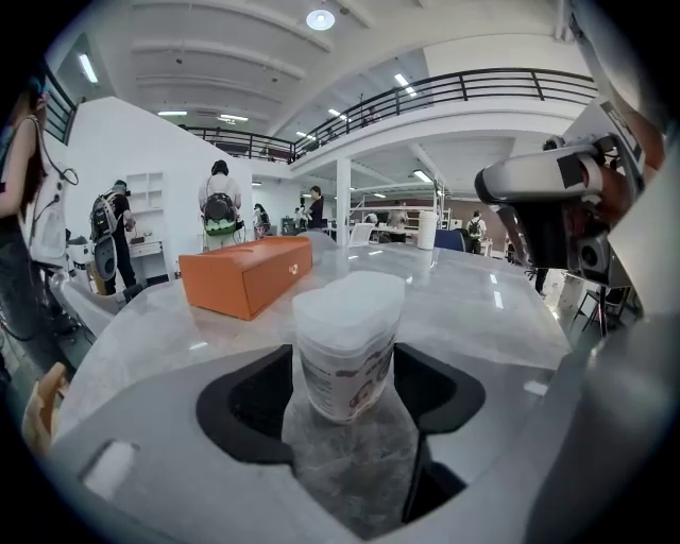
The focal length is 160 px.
[request] Estimate the camera's range to the spot at x=332, y=193. Tell me briefly.
[reply] Approximately 621.9 centimetres.
[request] closest to cam between the spot at x=203, y=350 and the spot at x=284, y=257? Tell me briefly.
[reply] The spot at x=203, y=350 is closest.
[request] The spot at x=254, y=292 or the spot at x=423, y=249: which one is farther away from the camera? Tell me briefly.
[reply] My answer is the spot at x=423, y=249.
[request] Estimate depth: the spot at x=341, y=231. Tell me briefly.
[reply] About 365.1 centimetres.
[request] Estimate depth: the spot at x=329, y=191. Tell me briefly.
[reply] Its depth is about 615.7 centimetres.
[request] If you measured straight from the spot at x=332, y=193 to the spot at x=203, y=350 with a ruler, what would you get? Tell me briefly.
[reply] 684.1 centimetres or so.
